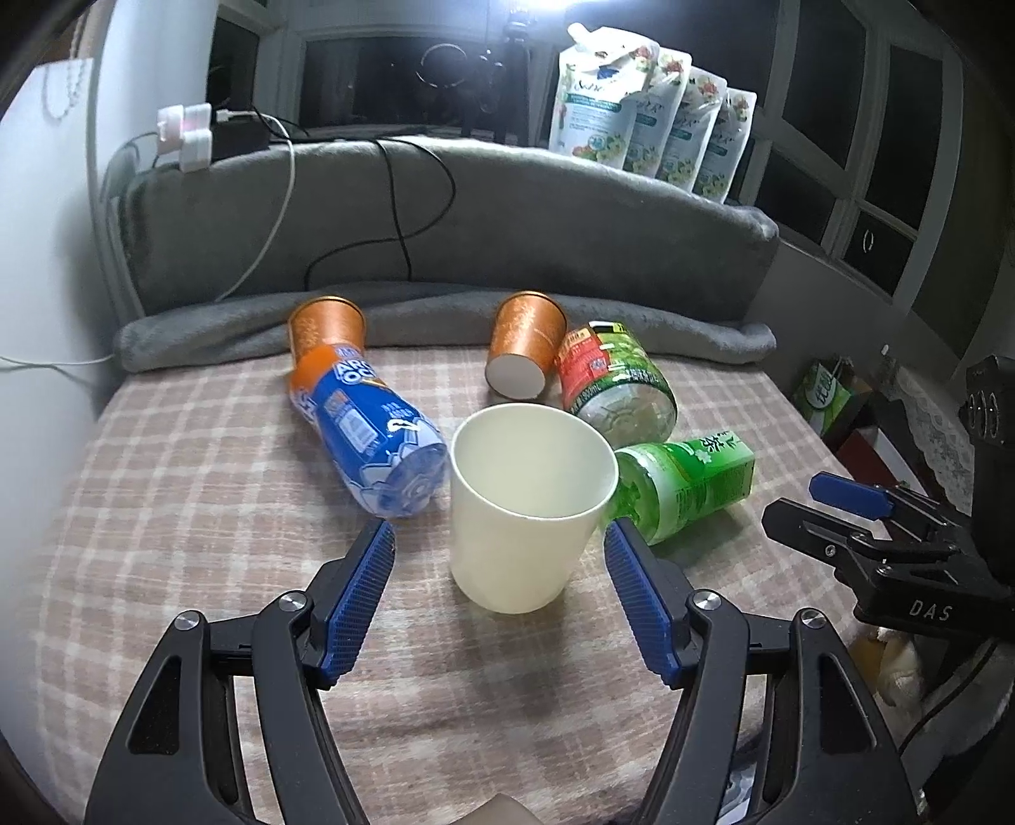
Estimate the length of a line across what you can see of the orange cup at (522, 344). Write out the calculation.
Physical size: about 5.8 cm
Endpoints: (492, 334), (555, 355)
Apparent size = sqrt((555 - 492)^2 + (355 - 334)^2) = 66 px
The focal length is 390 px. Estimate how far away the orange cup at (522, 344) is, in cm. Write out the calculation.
Distance from the camera = focal length * physical size / apparent size = 390 * 5.8 / 66 = 34.3 cm
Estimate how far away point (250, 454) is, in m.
0.251
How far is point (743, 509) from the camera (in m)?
0.284
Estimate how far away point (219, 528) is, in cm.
20.3
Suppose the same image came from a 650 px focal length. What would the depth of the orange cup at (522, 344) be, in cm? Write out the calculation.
Distance from the camera = focal length * physical size / apparent size = 650 * 5.8 / 66 = 57.1 cm
